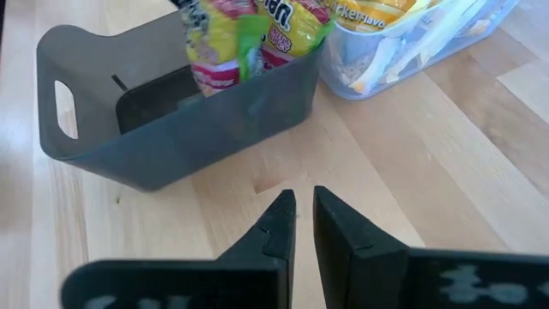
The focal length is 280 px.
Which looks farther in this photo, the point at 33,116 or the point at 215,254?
the point at 33,116

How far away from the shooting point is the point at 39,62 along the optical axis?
0.20 meters

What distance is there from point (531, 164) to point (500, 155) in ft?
0.07

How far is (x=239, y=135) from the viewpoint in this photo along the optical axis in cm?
21.5

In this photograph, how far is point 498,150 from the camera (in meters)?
0.21

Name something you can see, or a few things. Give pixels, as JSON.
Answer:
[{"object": "clear tray", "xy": [429, 43]}]

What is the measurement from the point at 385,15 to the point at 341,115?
84 millimetres

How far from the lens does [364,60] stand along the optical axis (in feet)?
0.70

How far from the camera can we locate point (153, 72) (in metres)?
0.28

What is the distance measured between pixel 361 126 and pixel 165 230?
0.18 metres

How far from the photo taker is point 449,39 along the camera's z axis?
0.781 ft

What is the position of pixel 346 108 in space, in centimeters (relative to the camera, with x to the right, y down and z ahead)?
(6.4, -4.2, 24.9)

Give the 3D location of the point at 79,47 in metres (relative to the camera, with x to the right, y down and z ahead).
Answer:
(-0.164, -0.091, 0.231)

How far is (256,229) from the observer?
0.234ft

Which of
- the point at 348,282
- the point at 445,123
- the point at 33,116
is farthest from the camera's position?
the point at 33,116

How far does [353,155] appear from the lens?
0.746 ft

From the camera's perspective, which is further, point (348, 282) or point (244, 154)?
point (244, 154)

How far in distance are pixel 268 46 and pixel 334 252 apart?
5.48 inches
